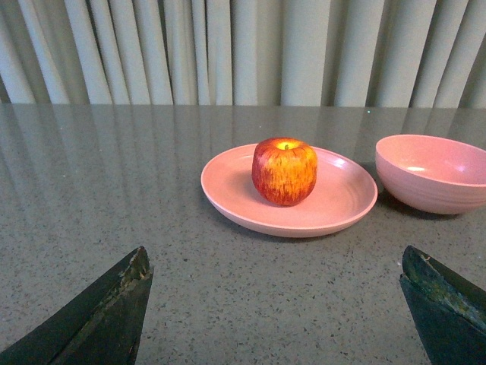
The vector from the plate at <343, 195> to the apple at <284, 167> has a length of 0.10 meters.
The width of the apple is 0.07 meters.
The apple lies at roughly 0.30 meters from the camera.
